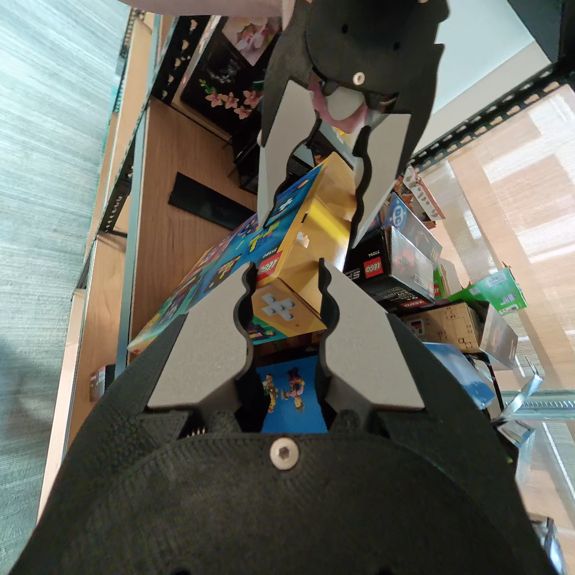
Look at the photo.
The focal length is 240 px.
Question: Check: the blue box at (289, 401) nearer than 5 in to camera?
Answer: No.

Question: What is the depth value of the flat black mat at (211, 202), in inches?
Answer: The flat black mat at (211, 202) lies at roughly 17.8 in from the camera.

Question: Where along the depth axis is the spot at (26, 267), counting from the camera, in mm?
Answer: The camera is separated from the spot at (26, 267) by 1113 mm.

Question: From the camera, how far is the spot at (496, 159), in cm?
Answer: Measured from the camera, the spot at (496, 159) is 56.1 cm away.

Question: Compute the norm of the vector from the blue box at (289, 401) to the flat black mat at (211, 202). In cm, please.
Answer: Straight-line distance, the blue box at (289, 401) to the flat black mat at (211, 202): 37.1 cm.

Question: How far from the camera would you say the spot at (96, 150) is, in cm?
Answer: The estimated depth of the spot at (96, 150) from the camera is 150.5 cm.

